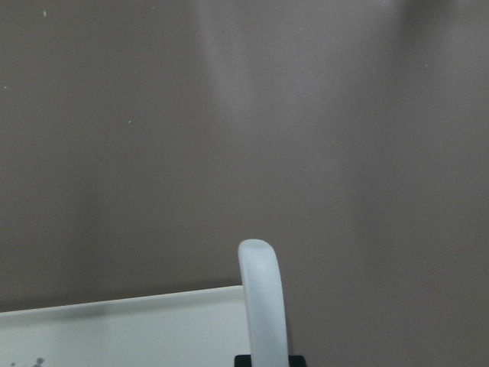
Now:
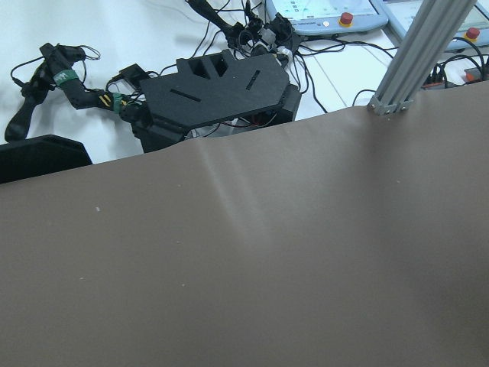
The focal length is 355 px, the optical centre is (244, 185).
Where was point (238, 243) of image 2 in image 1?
[211, 90]
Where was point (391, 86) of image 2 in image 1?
out of view
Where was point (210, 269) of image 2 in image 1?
[169, 112]
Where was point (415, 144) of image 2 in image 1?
[460, 29]
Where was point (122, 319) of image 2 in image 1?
[48, 143]
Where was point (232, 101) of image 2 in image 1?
out of view
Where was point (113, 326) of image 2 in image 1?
[35, 148]
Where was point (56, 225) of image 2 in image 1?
out of view
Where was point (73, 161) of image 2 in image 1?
out of view
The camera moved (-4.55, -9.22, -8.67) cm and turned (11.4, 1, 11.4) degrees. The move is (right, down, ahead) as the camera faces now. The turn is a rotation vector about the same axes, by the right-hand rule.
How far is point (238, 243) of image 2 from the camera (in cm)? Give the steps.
Same point in image 1: (211, 90)
Lens distortion: small
Without the rotation = (211, 90) rotated by (-11.4, -1, -11.4) degrees = (195, 171)
Shift in y = 171 - 243 = -72 px
Pixels from centre = 171 - 185 = -14 px
Depth = (focal length * move down - pixels from centre * move ahead) / shift = (355 * (-9.22) - (-14) * (-8.67)) / (-72) = (-3273.1 - 121.38) / (-72) = -3394.48 / (-72) = 47.1 cm
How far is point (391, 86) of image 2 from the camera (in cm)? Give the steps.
Same point in image 1: out of view, so can't triangulate
Depth: about 57.5 cm
